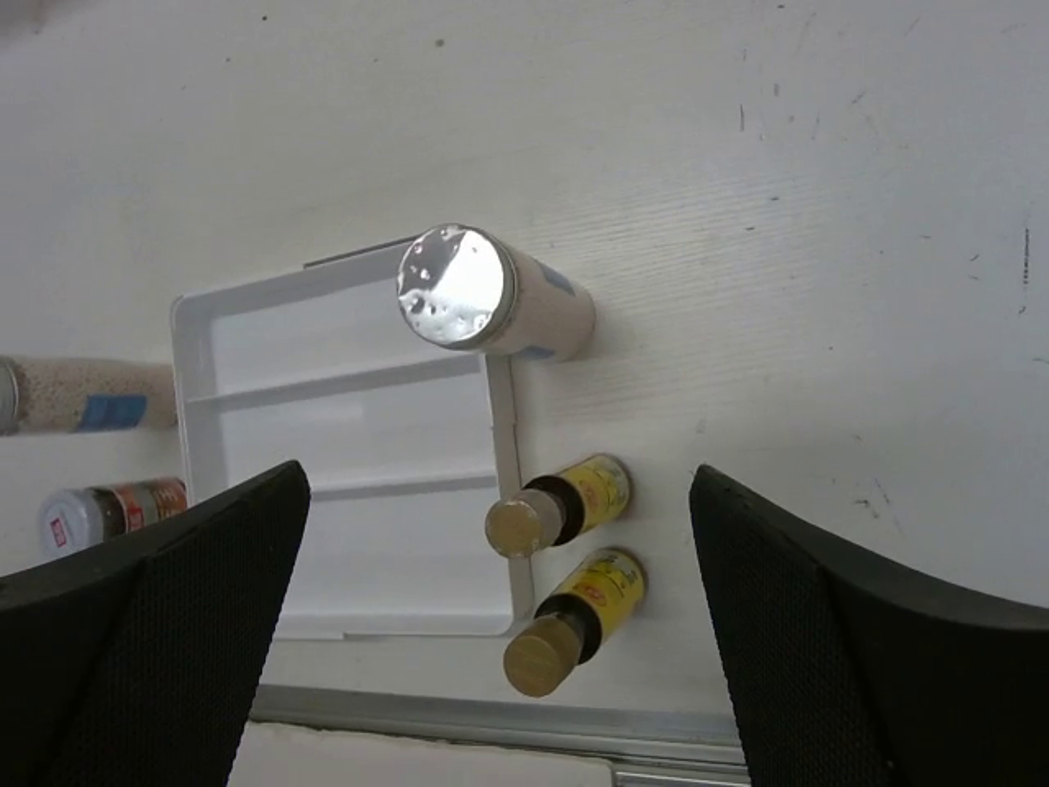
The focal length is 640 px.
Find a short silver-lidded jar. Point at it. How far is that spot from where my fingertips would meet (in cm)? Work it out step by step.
Where the fingertips would meet: at (497, 475), depth ≈ 14.9 cm
Short silver-lidded jar: at (471, 294), depth ≈ 29.3 cm
Forward = object depth - fingertip depth = 29.3 - 14.9 = 14.4 cm
Right of the fingertips ≈ -1.8 cm
Down from the fingertips ≈ -6.6 cm
Total distance = √(forward² + right² + down²) = √(14.4² + (-1.8)² + (-6.6)²) = 15.9 cm
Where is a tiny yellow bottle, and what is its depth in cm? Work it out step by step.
Location: (559, 507)
Opposite edges: (542, 476), (573, 538)
Span in the image = √((573 - 542)² + (538 - 476)²) = 69 px
Physical span ≈ 3.4 cm
Distance = focal length × physical span / span in the image = 640 × 3.4 / 69 = 31.5 cm
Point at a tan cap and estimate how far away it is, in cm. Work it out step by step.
Location: (541, 656)
Opposite edges: (513, 685), (571, 627)
Span in the image = √((571 - 513)² + (685 - 627)²) = 82 px
Physical span ≈ 3.6 cm
Distance = focal length × physical span / span in the image = 640 × 3.6 / 82 = 28.1 cm
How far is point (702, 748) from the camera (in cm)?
40.6
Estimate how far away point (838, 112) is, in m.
0.368
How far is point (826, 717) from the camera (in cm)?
8.1
